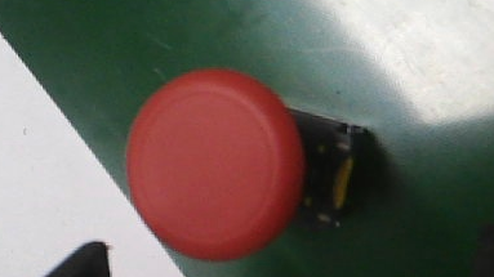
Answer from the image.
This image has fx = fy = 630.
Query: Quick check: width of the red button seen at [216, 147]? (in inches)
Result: 1.4 inches
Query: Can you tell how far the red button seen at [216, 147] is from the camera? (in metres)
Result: 0.118 metres
